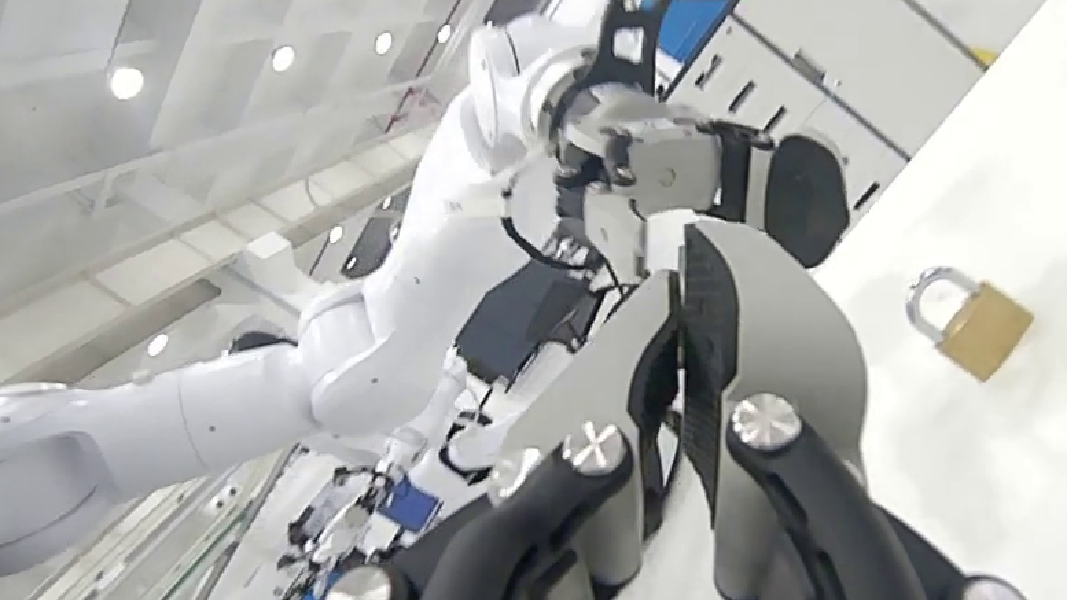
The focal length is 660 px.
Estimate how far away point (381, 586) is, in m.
0.070
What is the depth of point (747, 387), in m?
0.098
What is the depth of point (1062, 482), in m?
0.256
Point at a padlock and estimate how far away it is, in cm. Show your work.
Pixel: (989, 323)
Opposite edges: (939, 349), (986, 284)
Apparent span = sqrt((986 - 939)^2 + (349 - 284)^2) = 80 px
Real span ≈ 4.0 cm
Depth = focal length * real span / apparent span = 660 * 4.0 / 80 = 33.0 cm
